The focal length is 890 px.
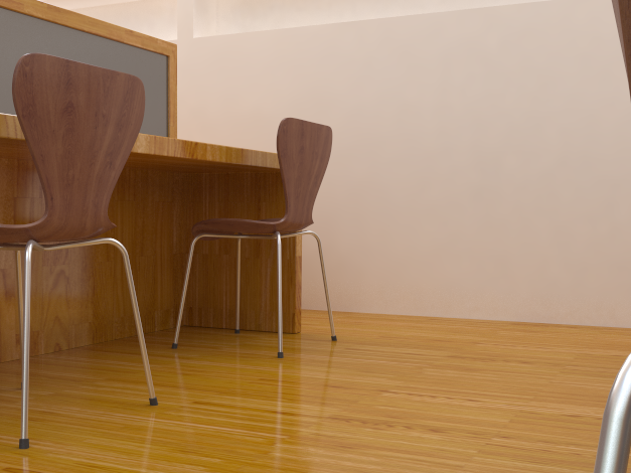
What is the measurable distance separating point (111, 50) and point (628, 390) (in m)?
2.73

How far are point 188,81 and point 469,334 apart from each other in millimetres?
1811

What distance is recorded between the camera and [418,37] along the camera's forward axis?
367 centimetres

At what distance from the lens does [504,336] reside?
308 centimetres

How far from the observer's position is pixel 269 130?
394 cm

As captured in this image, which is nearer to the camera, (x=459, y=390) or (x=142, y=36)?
(x=459, y=390)

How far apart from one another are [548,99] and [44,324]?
2055mm

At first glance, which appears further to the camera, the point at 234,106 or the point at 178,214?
the point at 234,106

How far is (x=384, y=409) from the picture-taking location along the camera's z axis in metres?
1.88

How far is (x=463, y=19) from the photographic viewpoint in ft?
11.8

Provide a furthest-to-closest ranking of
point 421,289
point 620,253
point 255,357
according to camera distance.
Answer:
point 421,289 > point 620,253 > point 255,357

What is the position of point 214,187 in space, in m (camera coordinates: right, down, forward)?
(-0.36, -0.17, 3.18)

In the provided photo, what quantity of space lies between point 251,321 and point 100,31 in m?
1.10

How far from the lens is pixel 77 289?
105 inches

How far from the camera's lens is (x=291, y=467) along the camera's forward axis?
4.67ft

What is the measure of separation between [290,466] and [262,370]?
2.93 ft

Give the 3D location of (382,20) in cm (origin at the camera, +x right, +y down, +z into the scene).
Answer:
(27, -87, 373)

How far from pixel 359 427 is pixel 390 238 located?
205 cm

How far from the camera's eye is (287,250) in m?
3.07

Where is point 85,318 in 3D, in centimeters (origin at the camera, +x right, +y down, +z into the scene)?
(-71, 25, 270)

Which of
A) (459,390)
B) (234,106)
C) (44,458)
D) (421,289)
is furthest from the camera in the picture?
(234,106)

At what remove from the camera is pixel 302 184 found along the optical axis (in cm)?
270

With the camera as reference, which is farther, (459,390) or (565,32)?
(565,32)
